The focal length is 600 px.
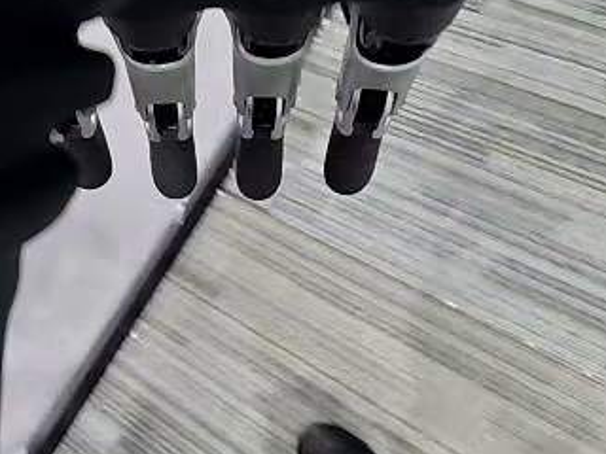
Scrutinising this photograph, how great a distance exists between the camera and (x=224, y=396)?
25.64 inches

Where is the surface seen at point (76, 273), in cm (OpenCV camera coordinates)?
(-22.5, 4.4, 56.8)

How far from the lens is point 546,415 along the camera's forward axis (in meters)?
0.588

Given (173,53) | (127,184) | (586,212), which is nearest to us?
(173,53)

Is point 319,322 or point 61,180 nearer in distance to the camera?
point 61,180

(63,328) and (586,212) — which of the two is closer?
(63,328)

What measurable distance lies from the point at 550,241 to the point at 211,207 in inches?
14.71

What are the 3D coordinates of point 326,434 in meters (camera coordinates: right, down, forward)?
(0.025, 0.213, 0.600)

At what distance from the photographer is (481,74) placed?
73.6 cm

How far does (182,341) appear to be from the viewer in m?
0.686

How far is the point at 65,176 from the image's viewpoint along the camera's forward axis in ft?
0.233

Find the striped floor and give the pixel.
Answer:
(546, 252)

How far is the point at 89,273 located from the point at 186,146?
45.6 centimetres

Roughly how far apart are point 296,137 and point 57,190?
27.43 inches

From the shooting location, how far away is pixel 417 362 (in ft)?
2.059

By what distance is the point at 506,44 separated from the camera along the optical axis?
745 mm

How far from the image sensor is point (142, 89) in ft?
0.491

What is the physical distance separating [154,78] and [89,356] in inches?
22.45
